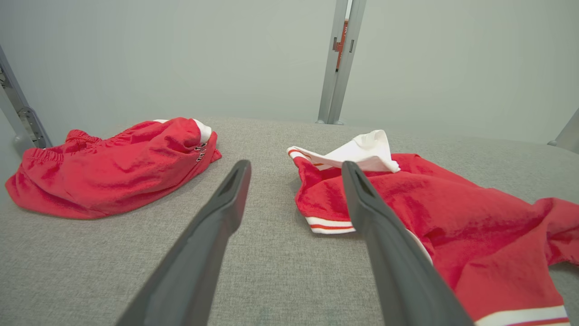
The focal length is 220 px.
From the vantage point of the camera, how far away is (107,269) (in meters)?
0.175

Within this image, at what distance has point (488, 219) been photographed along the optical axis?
19.9cm

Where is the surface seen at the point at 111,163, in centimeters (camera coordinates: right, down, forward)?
(-18.8, 0.8, 22.6)

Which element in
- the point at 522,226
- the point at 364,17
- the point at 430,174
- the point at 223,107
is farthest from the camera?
the point at 223,107

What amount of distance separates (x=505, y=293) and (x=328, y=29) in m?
0.660

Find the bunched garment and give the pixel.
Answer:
(113, 177)

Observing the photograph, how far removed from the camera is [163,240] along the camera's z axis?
198mm

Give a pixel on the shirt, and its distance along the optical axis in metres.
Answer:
(452, 213), 0.198 metres

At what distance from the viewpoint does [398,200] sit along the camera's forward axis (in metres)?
0.218

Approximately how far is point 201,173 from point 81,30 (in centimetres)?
67.9

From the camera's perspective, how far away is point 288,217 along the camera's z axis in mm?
229

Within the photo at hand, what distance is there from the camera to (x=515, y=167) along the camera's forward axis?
0.361m

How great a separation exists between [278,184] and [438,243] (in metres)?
0.174

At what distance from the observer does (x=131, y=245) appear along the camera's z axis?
0.632ft

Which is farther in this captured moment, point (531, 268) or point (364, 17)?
point (364, 17)

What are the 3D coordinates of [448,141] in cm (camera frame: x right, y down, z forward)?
(30.9, -3.0, 42.5)

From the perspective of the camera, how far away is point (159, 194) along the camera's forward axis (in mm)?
234

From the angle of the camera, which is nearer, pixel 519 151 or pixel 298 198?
pixel 298 198

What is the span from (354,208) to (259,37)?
25.90 inches
